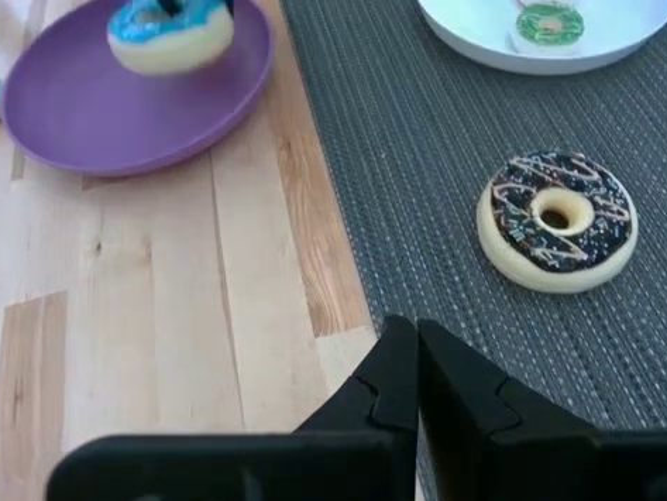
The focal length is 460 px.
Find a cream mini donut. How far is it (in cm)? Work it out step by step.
Pixel: (556, 210)
Edge pixels: (477, 222), (636, 222)
Size in pixels = 636 - 477 = 159 px
True size: about 8.0 cm
Depth = focal length * true size / size in pixels = 460 * 8.0 / 159 = 23.1 cm
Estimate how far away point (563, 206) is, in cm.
24.6
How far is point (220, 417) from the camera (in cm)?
23.2
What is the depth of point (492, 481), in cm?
5.7
